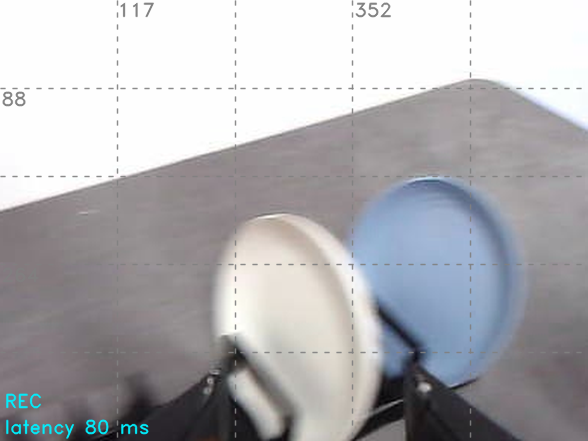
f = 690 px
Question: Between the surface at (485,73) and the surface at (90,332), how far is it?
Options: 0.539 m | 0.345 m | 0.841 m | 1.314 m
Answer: 0.841 m

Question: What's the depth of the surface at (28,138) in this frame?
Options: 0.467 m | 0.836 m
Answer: 0.836 m

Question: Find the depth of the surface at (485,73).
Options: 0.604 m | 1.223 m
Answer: 1.223 m

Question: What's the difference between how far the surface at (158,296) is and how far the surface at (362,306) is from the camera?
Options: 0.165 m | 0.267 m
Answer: 0.267 m

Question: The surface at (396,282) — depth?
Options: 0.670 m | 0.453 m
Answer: 0.670 m

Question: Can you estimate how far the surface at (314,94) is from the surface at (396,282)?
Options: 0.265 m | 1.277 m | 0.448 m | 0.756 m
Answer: 0.448 m

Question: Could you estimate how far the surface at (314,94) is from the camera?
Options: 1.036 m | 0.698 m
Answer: 1.036 m

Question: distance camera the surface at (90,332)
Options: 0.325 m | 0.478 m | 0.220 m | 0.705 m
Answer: 0.705 m

